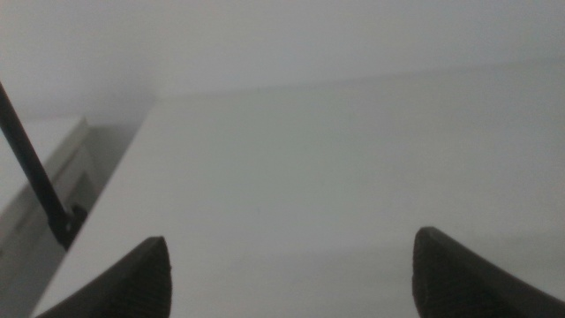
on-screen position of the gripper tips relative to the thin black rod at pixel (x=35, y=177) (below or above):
below
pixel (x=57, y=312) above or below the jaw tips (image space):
below
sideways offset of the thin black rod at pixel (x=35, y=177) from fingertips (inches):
11 left
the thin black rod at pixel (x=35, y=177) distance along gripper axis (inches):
12
